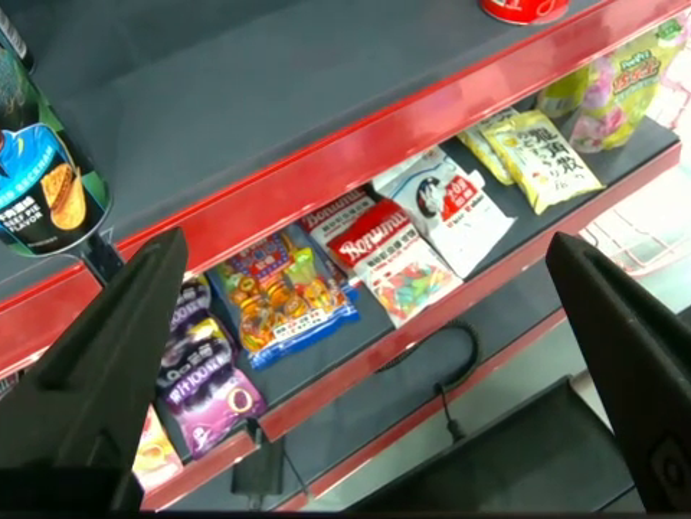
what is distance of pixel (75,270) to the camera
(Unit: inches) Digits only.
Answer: 10.1
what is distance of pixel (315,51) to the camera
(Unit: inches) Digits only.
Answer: 13.6
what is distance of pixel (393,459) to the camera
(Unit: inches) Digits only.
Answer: 43.2
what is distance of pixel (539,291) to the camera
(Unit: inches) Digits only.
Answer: 47.7
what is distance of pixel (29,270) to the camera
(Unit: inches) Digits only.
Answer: 10.1
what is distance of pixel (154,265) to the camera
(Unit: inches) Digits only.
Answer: 4.0
